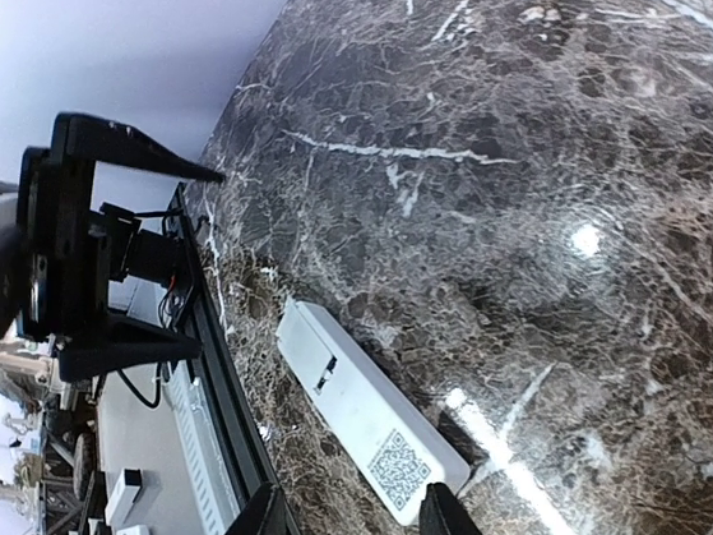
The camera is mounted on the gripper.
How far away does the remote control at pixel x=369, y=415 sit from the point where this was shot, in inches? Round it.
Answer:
Estimated at 8 in.
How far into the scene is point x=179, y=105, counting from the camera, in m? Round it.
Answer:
About 0.61 m from the camera.
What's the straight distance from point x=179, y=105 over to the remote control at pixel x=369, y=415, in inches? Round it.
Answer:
The distance is about 24 in.
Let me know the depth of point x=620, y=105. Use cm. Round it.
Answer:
Roughly 16 cm.
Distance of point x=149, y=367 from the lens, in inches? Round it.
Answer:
Somewhere near 22 in.
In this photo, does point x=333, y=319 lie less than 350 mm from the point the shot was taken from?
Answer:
Yes.
